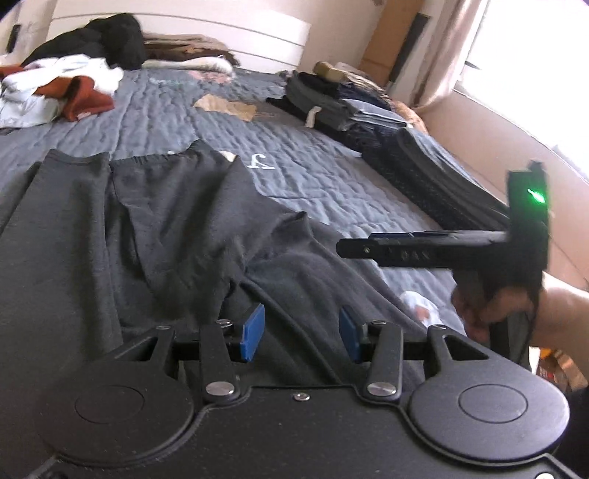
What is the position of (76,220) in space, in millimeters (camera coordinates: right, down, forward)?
(-216, -23, 200)

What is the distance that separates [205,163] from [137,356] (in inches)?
13.39

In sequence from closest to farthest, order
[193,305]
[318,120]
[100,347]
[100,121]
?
[100,347]
[193,305]
[100,121]
[318,120]

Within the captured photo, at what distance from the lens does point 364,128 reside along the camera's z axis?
75.6 cm

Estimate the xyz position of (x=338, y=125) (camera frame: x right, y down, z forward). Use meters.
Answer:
(0.106, -0.333, 0.720)

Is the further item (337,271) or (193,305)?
(337,271)

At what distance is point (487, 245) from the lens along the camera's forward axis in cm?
14.9

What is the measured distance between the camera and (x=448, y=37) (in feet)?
3.689

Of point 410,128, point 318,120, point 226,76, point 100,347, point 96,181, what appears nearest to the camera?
point 100,347

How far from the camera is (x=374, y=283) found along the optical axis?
29.3 centimetres

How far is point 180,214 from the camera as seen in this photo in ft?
0.863

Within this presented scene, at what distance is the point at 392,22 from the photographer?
4.803ft

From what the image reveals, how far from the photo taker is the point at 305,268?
0.260 meters

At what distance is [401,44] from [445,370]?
7.107 ft

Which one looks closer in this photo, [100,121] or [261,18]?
[100,121]

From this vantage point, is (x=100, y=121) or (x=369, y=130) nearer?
(x=100, y=121)

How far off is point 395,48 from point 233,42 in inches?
44.91

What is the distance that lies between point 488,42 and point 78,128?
6.860ft

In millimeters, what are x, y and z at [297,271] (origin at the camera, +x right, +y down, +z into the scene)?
(-3, 25, 256)

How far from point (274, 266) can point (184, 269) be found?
3.17 inches

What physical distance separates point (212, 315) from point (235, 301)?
0.070 feet

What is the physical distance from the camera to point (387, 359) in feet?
0.236

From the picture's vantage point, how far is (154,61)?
91.1cm
